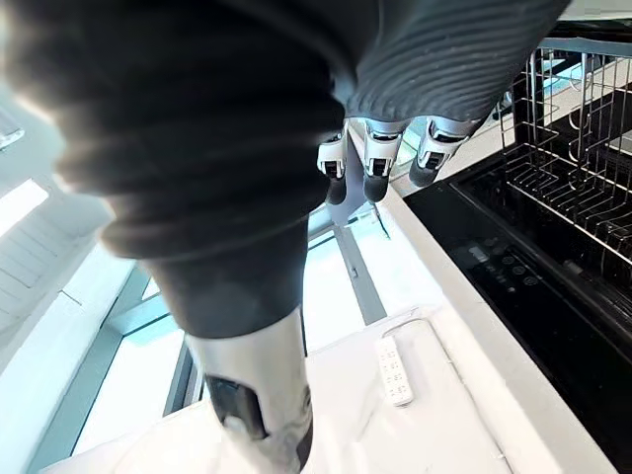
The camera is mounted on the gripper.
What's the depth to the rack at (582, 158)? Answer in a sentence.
The distance between the lens and the rack at (582, 158) is 57.3 cm.
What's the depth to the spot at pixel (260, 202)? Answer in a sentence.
The distance between the lens and the spot at pixel (260, 202) is 5.5 cm.
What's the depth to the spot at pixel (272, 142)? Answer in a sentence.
The distance between the lens and the spot at pixel (272, 142) is 5.4 cm.
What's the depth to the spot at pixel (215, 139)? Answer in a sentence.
The distance between the lens and the spot at pixel (215, 139) is 4.9 cm.
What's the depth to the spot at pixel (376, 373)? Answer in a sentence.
The distance between the lens and the spot at pixel (376, 373) is 75.4 cm.
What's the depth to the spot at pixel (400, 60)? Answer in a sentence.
The distance between the lens and the spot at pixel (400, 60) is 7.4 cm.
